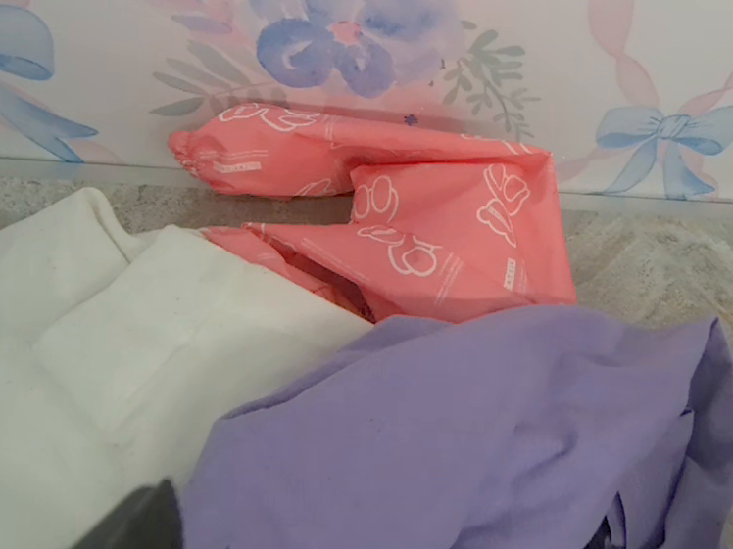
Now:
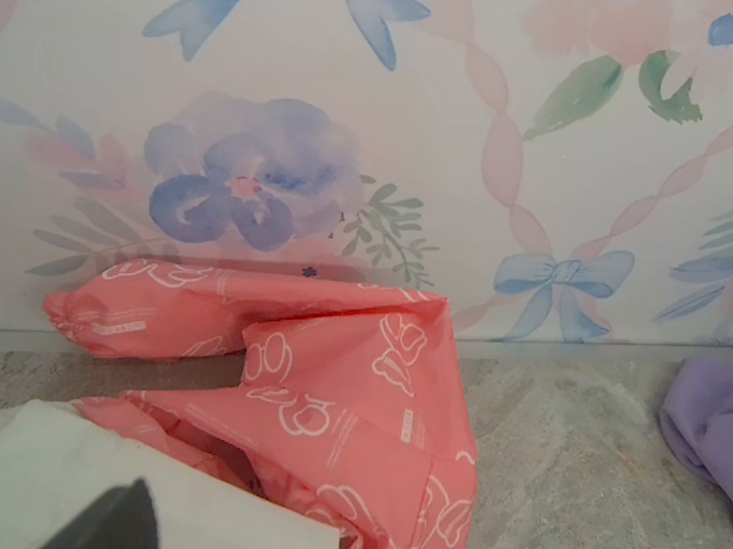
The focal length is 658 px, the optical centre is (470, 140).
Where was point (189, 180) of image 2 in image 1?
[292, 24]
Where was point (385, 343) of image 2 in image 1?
[489, 193]
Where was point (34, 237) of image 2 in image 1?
[155, 79]
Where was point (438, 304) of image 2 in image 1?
[541, 158]
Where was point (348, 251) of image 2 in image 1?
[448, 99]
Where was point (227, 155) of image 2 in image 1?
out of view
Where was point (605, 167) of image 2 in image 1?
[724, 13]
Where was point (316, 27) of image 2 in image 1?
out of view
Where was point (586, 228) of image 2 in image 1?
[698, 80]
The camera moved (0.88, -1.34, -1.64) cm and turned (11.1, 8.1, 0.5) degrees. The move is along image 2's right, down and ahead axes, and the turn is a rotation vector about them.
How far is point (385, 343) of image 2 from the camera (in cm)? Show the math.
In image 1: (489, 193)
Lens distortion: small, but non-square pixels can throw off triangulation
Depth ≈ 43.5 cm
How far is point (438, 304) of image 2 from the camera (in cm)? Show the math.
In image 1: (541, 158)
Lens distortion: small, but non-square pixels can throw off triangulation
Depth ≈ 47.4 cm
